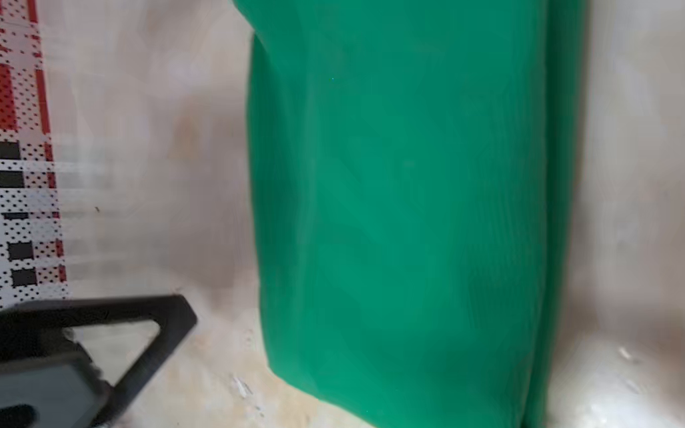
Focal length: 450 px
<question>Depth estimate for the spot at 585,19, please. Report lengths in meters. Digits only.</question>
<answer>0.111</answer>
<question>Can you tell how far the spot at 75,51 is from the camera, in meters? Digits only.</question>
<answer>0.499</answer>
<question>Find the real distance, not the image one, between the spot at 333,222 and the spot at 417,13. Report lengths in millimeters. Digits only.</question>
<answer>62</answer>
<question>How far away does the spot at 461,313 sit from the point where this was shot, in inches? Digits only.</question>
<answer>4.6</answer>
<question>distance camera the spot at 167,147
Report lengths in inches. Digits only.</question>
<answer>13.6</answer>
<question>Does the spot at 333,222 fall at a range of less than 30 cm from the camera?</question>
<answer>Yes.</answer>
